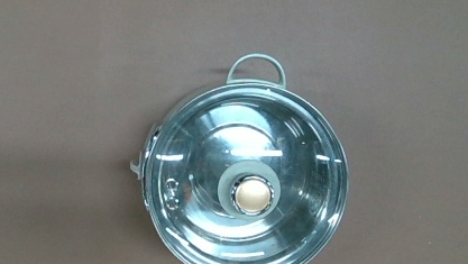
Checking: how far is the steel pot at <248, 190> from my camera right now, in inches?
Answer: Looks like 18.4 inches.
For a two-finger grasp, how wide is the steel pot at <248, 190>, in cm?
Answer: Approximately 24.2 centimetres.
